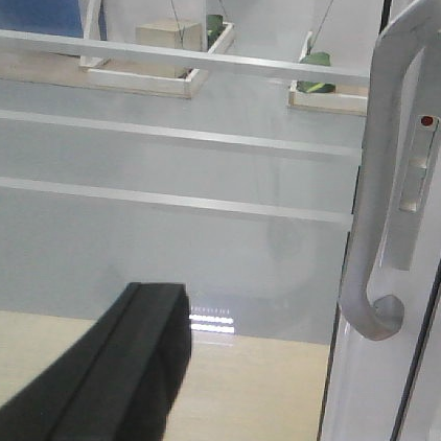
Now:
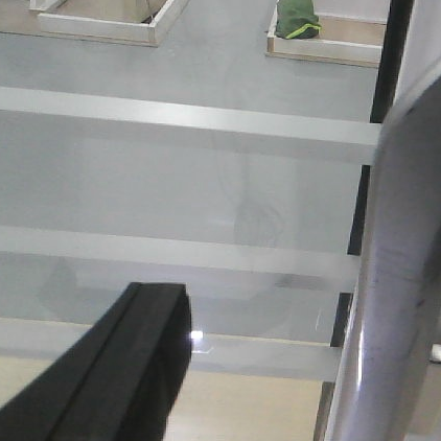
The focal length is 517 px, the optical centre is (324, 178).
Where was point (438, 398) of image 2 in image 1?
[406, 230]
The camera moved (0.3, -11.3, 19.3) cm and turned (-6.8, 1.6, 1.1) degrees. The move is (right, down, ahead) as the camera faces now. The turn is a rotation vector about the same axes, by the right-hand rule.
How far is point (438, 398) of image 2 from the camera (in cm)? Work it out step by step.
Match in image 1: (406, 230)
Lens distortion: small
Corrected for the turn = (406, 230) rotated by (6.8, -1.6, -1.1) degrees = (391, 167)
Disparity in y = 167 − 398 = -231 px
Pixels from centre = 167 − 178 = -11 px
Depth = (focal length × move down − pixels from centre × move ahead) / disparity = (517 × (-11.3) − (-11) × 19.3) / (-231) = (-5842.1 − (-212.3)) / (-231) = -5629.8 / (-231) = 24.4 cm
